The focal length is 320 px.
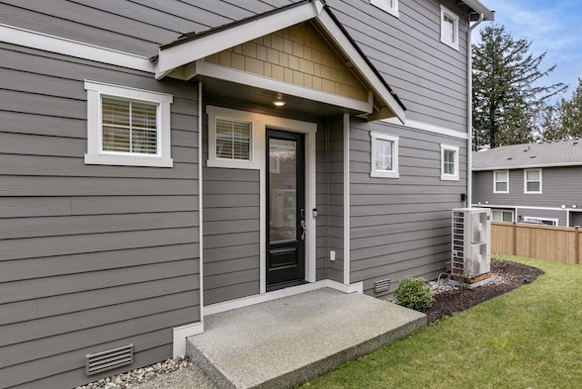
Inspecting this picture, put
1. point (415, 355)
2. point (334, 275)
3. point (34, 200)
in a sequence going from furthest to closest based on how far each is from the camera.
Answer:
1. point (334, 275)
2. point (415, 355)
3. point (34, 200)

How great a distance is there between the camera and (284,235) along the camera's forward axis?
4.91 metres

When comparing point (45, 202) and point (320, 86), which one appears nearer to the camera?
point (45, 202)

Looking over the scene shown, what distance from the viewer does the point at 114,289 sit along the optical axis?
3.10m

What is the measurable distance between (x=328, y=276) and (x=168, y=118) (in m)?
3.40

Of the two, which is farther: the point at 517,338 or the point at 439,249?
the point at 439,249

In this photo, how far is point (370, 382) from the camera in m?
2.98

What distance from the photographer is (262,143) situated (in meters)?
4.54

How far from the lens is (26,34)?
2.78m

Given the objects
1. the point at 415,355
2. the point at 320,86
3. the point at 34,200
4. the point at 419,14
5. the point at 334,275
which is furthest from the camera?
the point at 419,14

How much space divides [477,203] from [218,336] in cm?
1914

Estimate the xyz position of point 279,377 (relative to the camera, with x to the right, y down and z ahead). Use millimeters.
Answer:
(-100, 1553, 2721)

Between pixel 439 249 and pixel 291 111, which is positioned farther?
pixel 439 249

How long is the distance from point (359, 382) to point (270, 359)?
85 centimetres

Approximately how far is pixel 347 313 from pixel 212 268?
181 cm

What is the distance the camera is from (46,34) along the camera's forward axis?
286 centimetres

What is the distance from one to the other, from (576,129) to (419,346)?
30928 millimetres

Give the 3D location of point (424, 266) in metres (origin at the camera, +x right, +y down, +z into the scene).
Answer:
(2.68, 1.45, 6.43)

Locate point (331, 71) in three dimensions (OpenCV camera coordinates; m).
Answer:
(0.54, -1.61, 4.29)

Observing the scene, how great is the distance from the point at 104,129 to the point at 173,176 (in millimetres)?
760

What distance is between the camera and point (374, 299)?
463 cm

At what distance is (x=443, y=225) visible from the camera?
6888mm

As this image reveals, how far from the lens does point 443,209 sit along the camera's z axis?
6941mm
